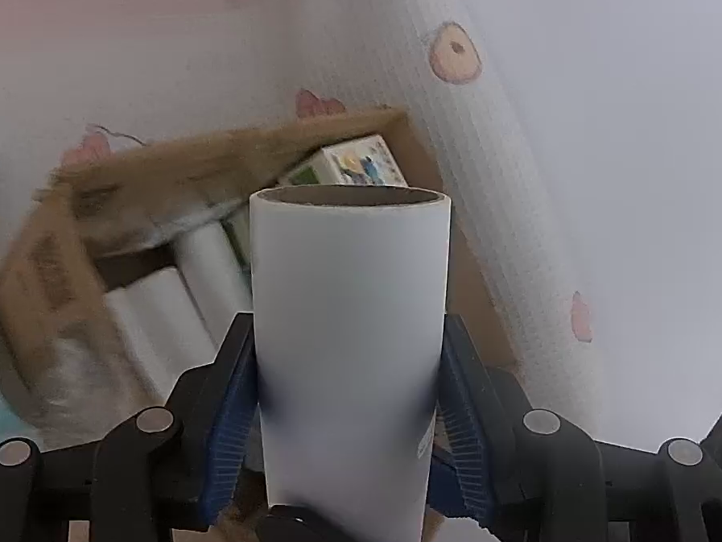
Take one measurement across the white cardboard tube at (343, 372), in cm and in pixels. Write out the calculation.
Real span: about 4.0 cm
Edges: (259, 368), (435, 378)
Apparent span = sqrt((435 - 259)^2 + (378 - 368)^2) = 176 px
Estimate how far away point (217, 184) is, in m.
0.28
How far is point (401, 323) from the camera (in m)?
0.10
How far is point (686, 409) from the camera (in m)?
0.47
